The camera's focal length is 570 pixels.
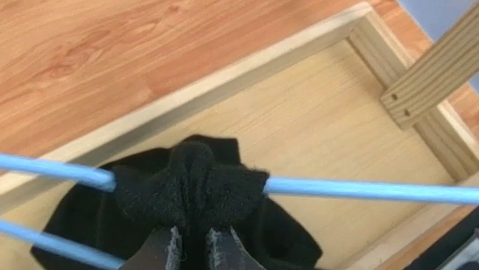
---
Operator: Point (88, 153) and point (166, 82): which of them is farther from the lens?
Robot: Point (166, 82).
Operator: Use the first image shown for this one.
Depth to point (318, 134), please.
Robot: About 61.4 centimeters.
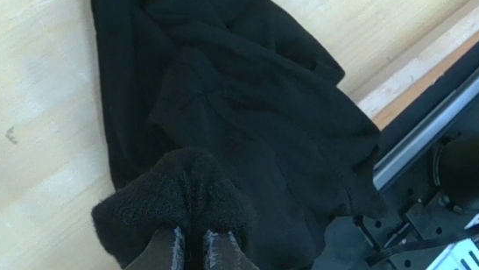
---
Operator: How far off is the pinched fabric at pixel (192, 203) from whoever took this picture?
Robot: About 12.9 centimeters.
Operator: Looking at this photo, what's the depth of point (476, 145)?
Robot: About 43.4 centimeters.
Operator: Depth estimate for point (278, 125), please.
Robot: About 35.6 centimeters.
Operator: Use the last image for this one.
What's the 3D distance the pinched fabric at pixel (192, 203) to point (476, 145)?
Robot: About 35.7 centimeters.
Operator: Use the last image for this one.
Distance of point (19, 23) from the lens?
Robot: About 38.2 centimeters.
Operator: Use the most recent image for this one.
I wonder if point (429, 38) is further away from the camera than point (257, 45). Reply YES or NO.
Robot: YES.
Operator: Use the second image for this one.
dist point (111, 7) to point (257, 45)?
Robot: About 10.1 centimeters.
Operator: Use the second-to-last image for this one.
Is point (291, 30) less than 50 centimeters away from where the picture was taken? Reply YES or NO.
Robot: NO.
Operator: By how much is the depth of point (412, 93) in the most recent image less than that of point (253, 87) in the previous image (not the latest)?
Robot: 12.3 centimeters.
